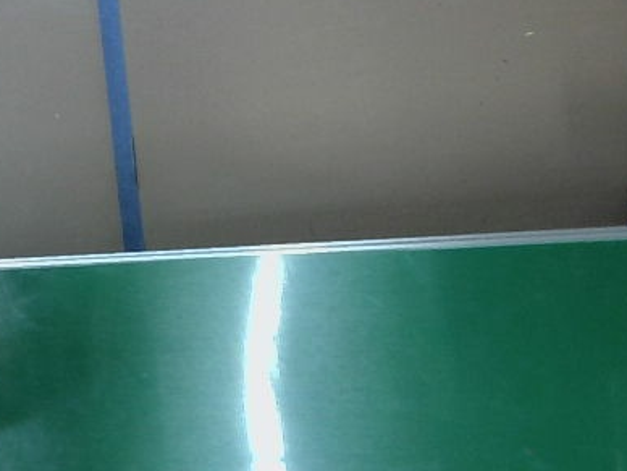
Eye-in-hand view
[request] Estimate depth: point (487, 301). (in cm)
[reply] 21.6 centimeters
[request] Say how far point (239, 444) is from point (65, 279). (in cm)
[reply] 8.5 centimeters
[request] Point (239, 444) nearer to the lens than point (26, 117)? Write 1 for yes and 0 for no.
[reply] 1
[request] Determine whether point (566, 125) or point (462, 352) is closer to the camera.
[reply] Point (462, 352)
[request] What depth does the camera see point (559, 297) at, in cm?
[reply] 20.9 centimeters
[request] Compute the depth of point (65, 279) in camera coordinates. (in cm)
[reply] 26.2 centimeters
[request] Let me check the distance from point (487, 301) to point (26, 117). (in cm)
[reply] 23.0 centimeters
